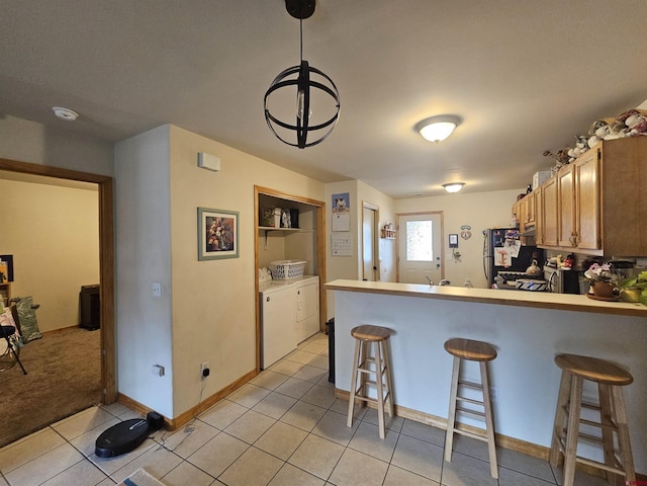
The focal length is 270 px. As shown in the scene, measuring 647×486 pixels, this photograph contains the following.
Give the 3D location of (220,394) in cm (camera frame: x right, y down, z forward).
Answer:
(-95, 140, 248)

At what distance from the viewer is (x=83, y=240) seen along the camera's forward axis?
15.6ft

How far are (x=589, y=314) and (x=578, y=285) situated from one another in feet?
4.50

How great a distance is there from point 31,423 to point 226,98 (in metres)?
2.95

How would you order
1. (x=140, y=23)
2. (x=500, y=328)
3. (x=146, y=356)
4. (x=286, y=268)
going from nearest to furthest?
(x=140, y=23) → (x=500, y=328) → (x=146, y=356) → (x=286, y=268)

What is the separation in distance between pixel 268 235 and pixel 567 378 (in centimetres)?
369

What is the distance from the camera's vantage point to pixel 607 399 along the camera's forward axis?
154 centimetres

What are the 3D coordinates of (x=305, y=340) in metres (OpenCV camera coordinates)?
(-0.26, 1.41, 3.90)

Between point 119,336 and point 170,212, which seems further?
point 119,336

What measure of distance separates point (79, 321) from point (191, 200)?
4301 mm

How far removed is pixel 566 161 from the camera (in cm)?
241

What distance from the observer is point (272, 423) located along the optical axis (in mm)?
2129

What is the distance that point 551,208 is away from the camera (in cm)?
264

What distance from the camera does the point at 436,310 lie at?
207cm

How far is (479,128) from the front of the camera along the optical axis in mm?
2250

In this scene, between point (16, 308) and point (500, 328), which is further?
point (16, 308)

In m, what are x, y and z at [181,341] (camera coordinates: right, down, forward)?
(-1.14, 0.79, 2.15)

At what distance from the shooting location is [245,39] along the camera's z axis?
4.01ft

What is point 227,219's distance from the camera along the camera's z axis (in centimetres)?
257

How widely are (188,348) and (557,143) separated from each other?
3855 mm

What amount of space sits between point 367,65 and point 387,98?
0.39 metres

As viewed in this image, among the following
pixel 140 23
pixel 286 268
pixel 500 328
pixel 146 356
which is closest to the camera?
pixel 140 23

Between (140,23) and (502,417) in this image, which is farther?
(502,417)
